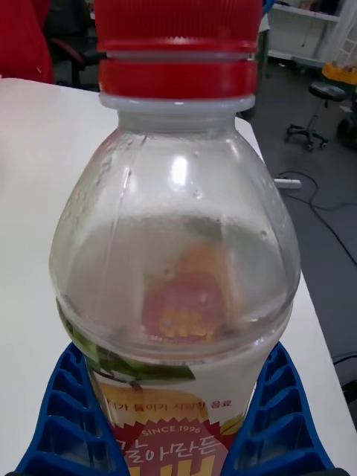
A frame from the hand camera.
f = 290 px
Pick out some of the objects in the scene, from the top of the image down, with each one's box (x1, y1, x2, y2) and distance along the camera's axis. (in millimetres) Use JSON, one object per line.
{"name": "black office chair", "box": [44, 0, 106, 90], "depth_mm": 2203}
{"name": "white shelf", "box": [273, 4, 339, 22], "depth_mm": 4384}
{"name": "yellow plastic container", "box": [322, 63, 357, 86], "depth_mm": 4351}
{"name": "black stool", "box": [285, 82, 346, 152], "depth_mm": 2397}

